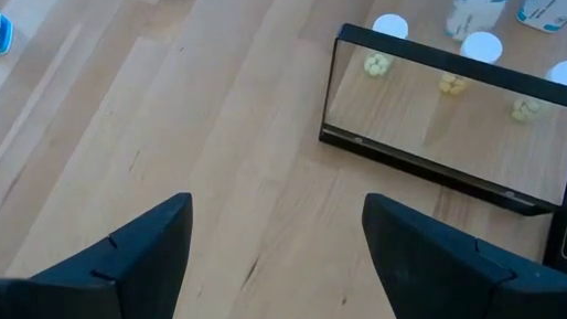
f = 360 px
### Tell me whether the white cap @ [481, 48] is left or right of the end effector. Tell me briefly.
Right, I think.

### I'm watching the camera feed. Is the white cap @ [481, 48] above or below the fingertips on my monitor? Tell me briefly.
In the picture, the white cap @ [481, 48] is above the fingertips.

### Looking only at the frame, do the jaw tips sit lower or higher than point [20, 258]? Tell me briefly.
In the frame, the jaw tips appear higher than point [20, 258].

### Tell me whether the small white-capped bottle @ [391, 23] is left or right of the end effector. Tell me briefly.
Right, I think.

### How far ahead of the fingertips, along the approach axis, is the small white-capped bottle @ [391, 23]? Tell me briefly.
The small white-capped bottle @ [391, 23]: 8.4 inches.

